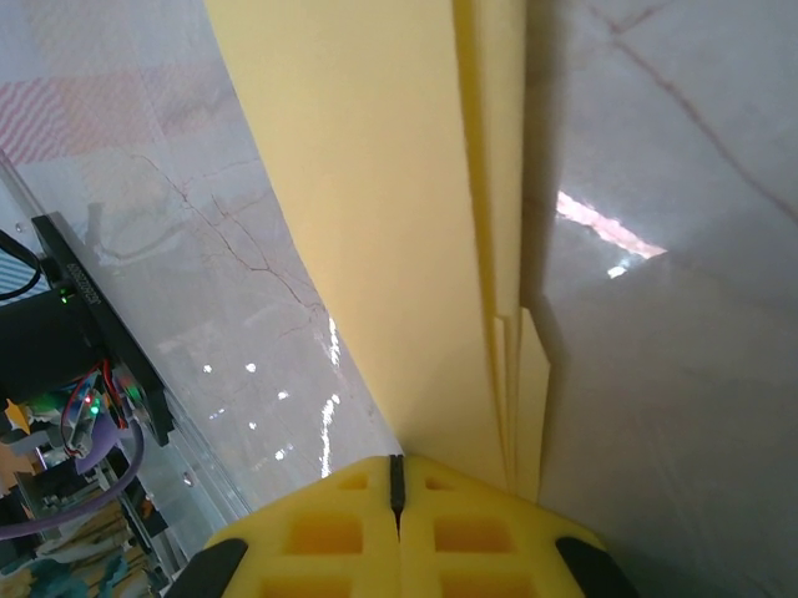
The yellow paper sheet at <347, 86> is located 70 millimetres from the end effector's fingertips.
